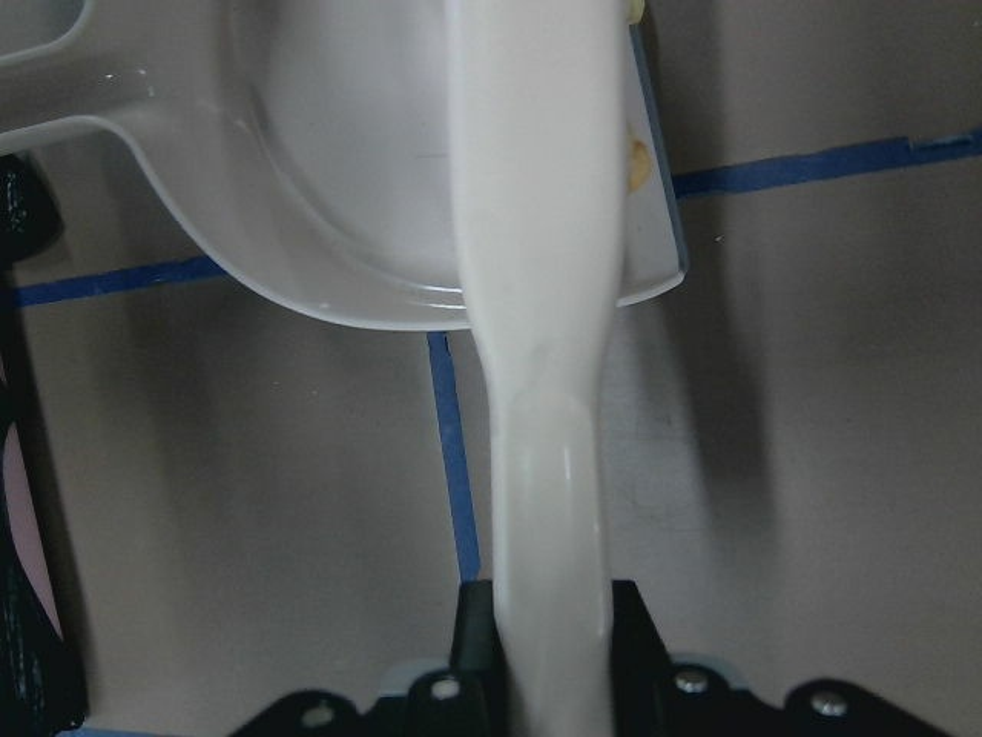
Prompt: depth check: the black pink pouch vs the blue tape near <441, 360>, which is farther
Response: It would be the black pink pouch.

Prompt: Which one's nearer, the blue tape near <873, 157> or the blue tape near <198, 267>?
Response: The blue tape near <873, 157> is nearer the lens.

